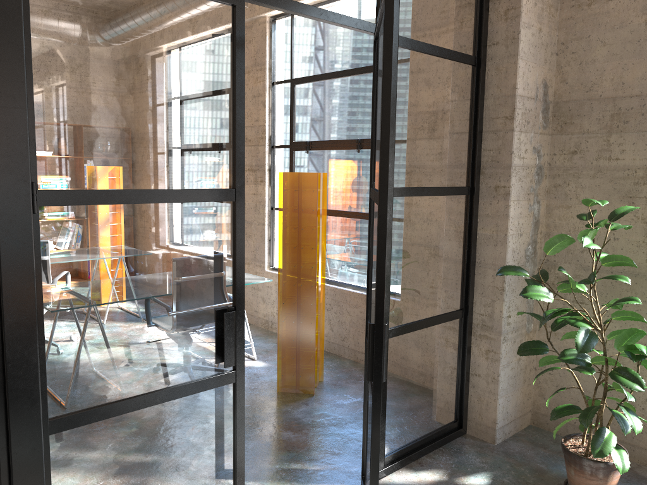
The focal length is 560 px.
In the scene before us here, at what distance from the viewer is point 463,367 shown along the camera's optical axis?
3516mm

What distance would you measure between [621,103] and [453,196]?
1067mm

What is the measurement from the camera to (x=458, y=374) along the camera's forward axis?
3514 mm

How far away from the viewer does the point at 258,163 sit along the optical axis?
18.9 ft

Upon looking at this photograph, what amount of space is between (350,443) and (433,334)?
85 centimetres

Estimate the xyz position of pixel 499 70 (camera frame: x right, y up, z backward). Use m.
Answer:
(1.02, 1.00, -3.24)

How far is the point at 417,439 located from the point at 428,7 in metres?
2.42

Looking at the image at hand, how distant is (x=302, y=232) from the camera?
4.04 meters

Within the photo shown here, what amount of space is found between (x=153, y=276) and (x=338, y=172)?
314cm

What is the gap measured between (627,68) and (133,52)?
2.68m

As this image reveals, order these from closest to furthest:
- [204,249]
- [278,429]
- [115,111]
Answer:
[115,111], [204,249], [278,429]

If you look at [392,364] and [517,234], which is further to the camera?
[517,234]

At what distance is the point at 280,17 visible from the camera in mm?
5419

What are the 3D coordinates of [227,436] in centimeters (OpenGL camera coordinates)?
(-40, -81, -235)

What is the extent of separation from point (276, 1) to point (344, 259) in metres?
3.00

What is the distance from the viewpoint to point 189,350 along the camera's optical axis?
2184mm

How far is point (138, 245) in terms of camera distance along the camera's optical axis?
200cm

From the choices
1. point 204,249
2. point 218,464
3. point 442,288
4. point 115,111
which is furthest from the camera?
point 442,288

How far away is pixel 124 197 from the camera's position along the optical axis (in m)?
1.94

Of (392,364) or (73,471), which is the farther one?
(392,364)

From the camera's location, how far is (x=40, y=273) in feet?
5.82

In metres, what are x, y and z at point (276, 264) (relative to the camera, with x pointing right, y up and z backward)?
(-0.49, -0.23, -5.78)

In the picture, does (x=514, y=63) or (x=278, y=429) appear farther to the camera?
(x=278, y=429)
